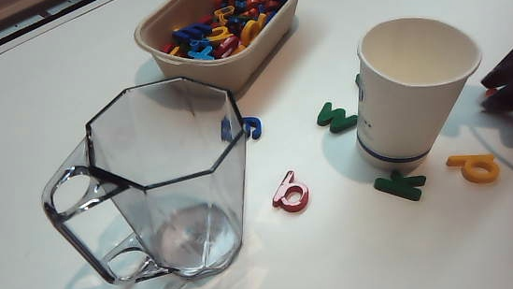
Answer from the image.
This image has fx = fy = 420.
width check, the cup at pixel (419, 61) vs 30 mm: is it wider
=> Yes
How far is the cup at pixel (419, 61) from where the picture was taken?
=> 300 mm
